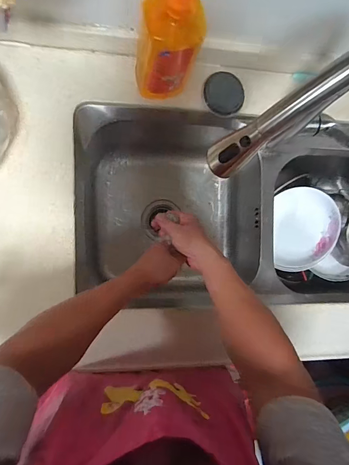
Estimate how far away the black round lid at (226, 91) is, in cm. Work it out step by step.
Opposite edges: (223, 71), (223, 116)
Actual span ≈ 8.9 cm
Apparent span = 116 - 71 = 45 px
Focal length ≈ 330 px
Depth = focal length × actual span / apparent span = 330 × 8.9 / 45 = 65.3 cm
